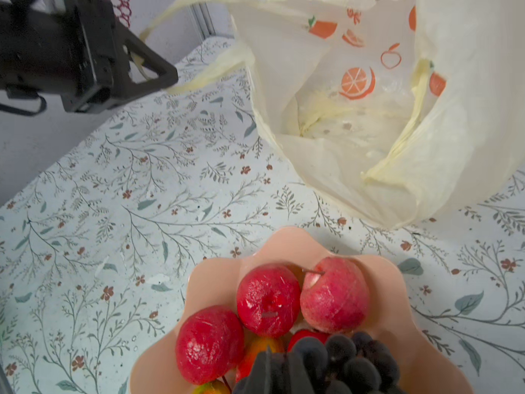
What's the along-axis gap between the gripper tips and the round red fruit at (209, 344)? Use a full sentence.
Depth-wise, along the approach, the round red fruit at (209, 344) lies in front of the fingers by 84 millimetres.
Which side of the fingers is the round red fruit at (209, 344) on, and how far over? Use a full sentence.
Taken left-right from the claw, the round red fruit at (209, 344) is located 58 millimetres left.
What lateral and vertical jog brings the TCP onto the line toward the bag at (407, 154)? Use a full sentence.
Along its own axes, the gripper should go toward the bag at (407, 154) by 110 millimetres right and 39 millimetres up.
Which direction along each gripper axis, and how far, to get the fingertips on the peach-pink bowl at (437, 385)? Use a full sentence.
The TCP reaches the peach-pink bowl at (437, 385) after a tool-frame translation of 115 millimetres right, 93 millimetres down and 55 millimetres forward.
How far away along the pointing direction is the bag at (407, 154) from the gripper fingertips? Use a full sentence.
Projected onto the approach axis, the distance from the fingertips to the bag at (407, 154) comes to 162 millimetres.
